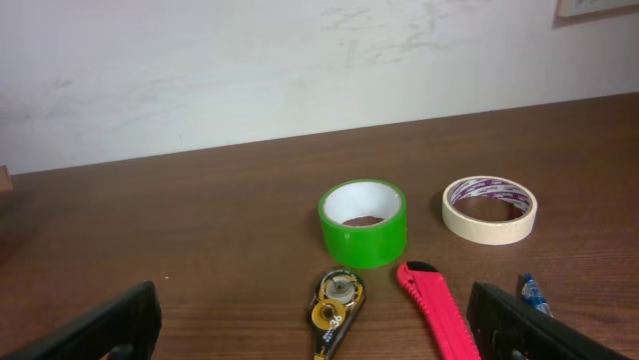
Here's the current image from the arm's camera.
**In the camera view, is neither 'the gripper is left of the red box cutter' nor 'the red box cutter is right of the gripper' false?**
Yes.

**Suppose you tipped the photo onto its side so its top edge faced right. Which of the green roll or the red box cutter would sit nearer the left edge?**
The red box cutter.

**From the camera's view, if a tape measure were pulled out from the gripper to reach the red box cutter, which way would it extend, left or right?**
Right.

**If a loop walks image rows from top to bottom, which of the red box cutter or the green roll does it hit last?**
The red box cutter.

